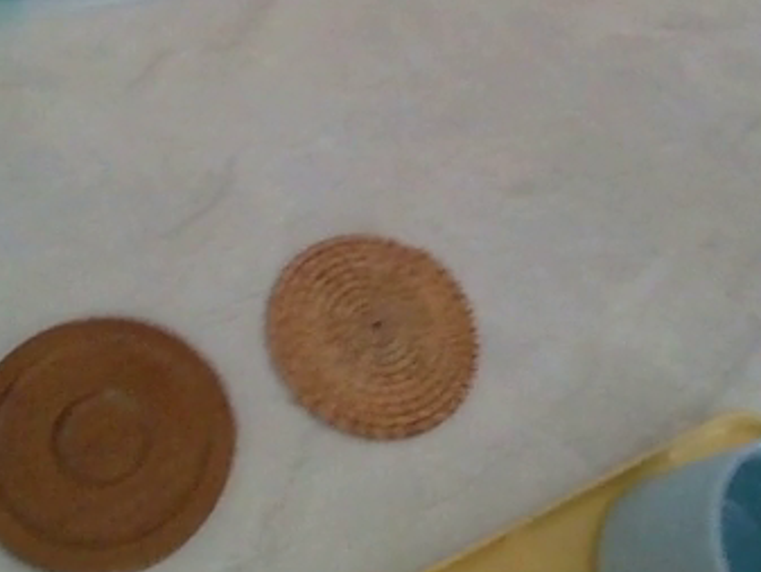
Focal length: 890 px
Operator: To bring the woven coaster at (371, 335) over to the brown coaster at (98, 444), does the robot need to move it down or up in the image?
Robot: down
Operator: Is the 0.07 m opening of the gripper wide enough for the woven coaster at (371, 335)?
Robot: no
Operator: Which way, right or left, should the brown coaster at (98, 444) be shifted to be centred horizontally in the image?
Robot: right
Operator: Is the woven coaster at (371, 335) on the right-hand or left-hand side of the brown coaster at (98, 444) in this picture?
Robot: right
